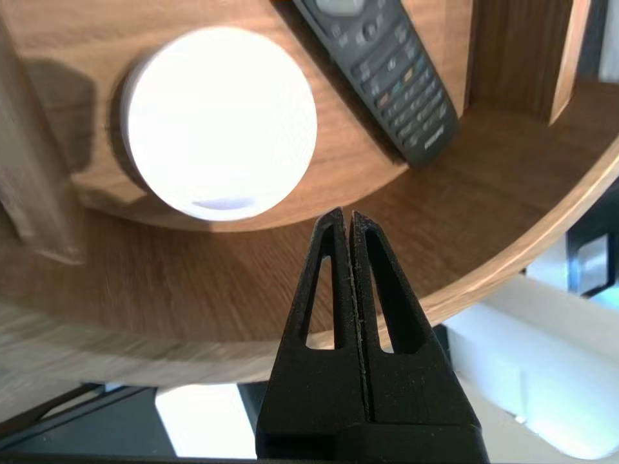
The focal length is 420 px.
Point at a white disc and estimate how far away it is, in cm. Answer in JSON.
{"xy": [218, 104], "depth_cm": 16.9}
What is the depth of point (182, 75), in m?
0.160
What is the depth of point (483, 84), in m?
0.270
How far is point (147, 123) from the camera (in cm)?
16.0
